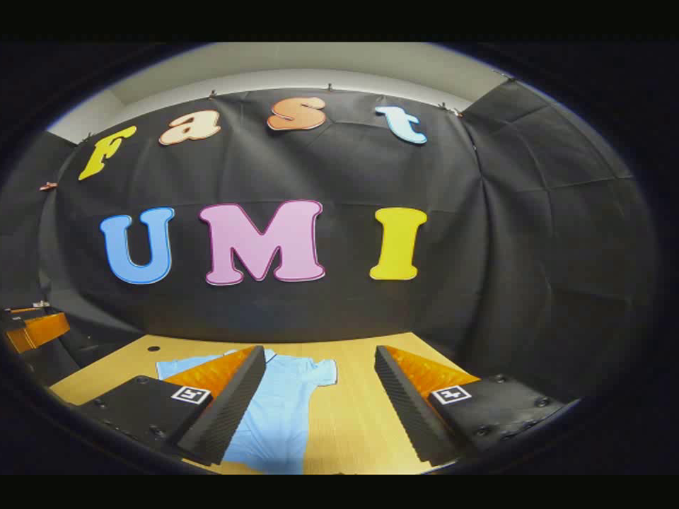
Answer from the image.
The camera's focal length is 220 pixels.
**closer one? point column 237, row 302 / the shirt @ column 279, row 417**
the shirt @ column 279, row 417

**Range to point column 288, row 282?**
25.3 inches

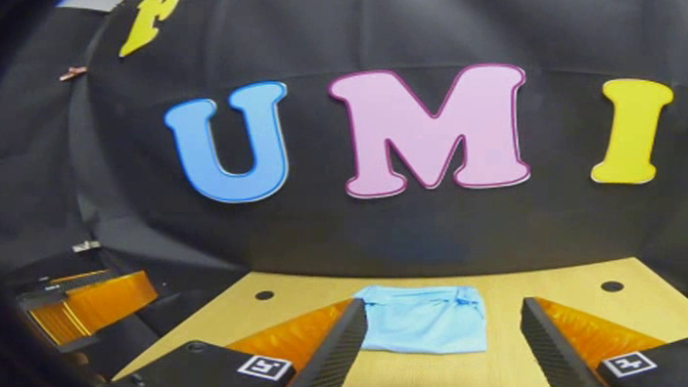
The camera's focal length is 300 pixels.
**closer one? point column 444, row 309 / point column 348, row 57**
point column 348, row 57

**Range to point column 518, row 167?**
19.6 inches

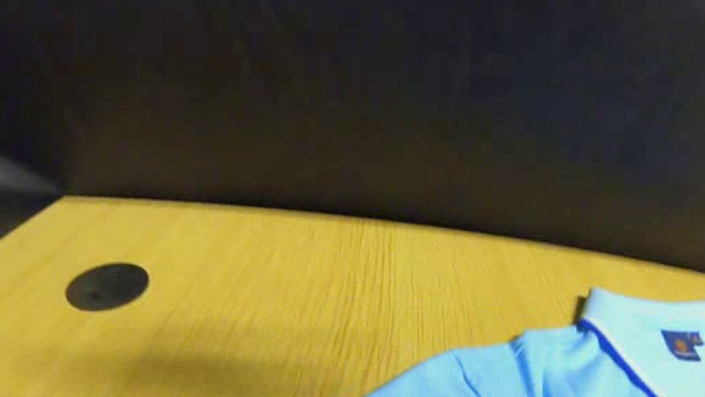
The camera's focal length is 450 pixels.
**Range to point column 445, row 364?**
7.7 inches

